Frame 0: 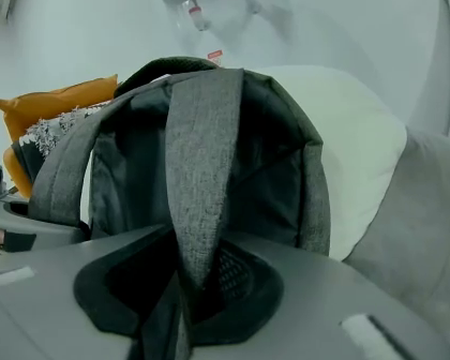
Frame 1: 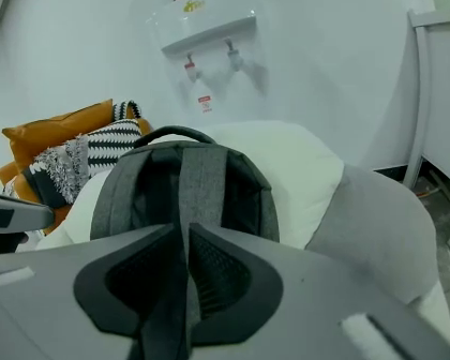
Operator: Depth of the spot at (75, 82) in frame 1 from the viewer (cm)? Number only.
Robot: 68.0
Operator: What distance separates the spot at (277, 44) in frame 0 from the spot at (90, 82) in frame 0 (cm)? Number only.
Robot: 70.4
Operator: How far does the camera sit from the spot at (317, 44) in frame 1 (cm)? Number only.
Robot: 45.6
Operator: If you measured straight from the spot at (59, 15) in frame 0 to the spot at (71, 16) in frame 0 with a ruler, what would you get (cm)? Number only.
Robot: 22.0
